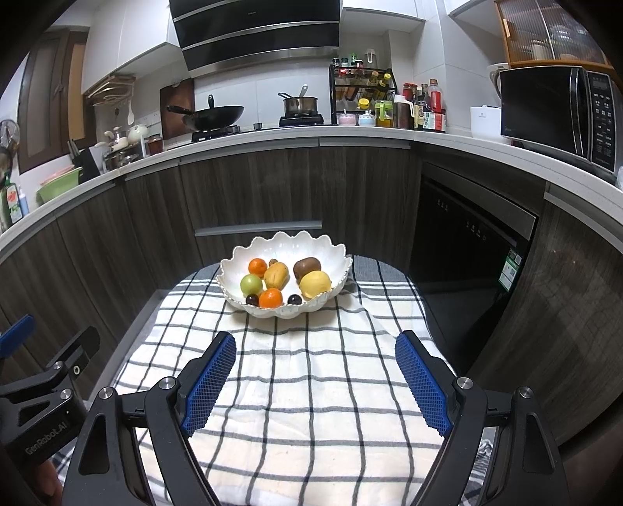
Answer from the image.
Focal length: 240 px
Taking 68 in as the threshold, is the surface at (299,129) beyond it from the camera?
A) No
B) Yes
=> A
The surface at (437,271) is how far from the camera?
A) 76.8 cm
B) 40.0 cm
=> A
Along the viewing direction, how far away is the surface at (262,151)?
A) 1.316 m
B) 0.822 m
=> B
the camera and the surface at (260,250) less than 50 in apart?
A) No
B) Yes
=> B
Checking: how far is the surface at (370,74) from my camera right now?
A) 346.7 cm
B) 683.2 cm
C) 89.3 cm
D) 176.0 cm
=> C
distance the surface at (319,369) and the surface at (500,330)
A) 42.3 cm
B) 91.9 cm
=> A
